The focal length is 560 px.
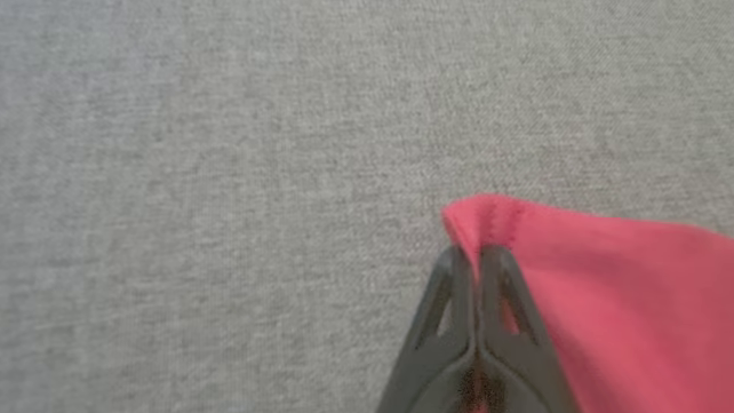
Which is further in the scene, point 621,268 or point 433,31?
point 433,31

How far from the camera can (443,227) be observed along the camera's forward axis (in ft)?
0.372

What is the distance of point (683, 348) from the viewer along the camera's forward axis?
9.6cm

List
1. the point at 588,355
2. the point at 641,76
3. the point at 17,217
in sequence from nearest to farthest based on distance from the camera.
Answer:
the point at 588,355
the point at 17,217
the point at 641,76

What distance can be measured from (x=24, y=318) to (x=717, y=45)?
17.6 cm

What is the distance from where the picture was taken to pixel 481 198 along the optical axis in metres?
0.112

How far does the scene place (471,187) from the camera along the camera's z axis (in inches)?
4.66

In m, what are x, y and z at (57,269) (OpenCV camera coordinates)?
(-0.055, 0.011, 0.110)

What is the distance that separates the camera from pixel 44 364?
0.101 m

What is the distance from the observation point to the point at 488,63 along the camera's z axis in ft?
0.458

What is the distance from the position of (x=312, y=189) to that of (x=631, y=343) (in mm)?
70

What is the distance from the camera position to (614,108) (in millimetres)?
131

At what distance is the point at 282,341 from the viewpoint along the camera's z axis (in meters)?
0.102

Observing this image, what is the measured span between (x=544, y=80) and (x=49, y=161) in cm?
11.0

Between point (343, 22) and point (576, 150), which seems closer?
point (576, 150)

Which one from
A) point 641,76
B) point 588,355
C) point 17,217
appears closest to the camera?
point 588,355

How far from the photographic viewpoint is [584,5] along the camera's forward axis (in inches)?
6.10

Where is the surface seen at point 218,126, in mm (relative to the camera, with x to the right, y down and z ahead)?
(-31, -17, 129)

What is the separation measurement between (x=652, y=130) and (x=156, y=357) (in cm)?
11.6

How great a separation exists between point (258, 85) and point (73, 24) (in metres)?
0.050

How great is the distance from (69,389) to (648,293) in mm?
103

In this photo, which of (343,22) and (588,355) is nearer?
(588,355)

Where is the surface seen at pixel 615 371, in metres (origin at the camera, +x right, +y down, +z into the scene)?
(0.044, 0.029, 0.092)
